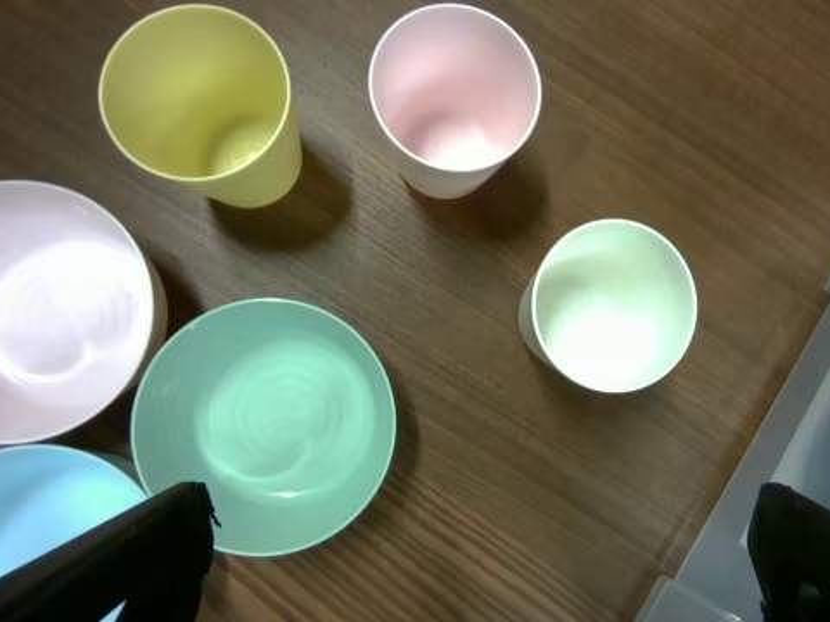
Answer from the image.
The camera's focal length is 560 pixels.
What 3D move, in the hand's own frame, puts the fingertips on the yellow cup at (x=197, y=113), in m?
Move the gripper 0.149m to the left, 0.038m up and 0.236m forward.

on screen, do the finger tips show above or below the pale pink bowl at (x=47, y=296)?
In the picture, the finger tips are below the pale pink bowl at (x=47, y=296).

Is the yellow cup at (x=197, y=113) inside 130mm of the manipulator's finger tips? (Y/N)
N

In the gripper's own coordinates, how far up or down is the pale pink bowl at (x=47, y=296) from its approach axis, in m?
It's 0.050m down in the gripper's frame.

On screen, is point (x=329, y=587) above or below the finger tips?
In the shot, point (x=329, y=587) is below the finger tips.

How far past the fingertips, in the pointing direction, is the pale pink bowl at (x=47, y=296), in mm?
198mm or so.

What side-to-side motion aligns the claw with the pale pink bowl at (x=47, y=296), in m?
About 0.232m to the left.

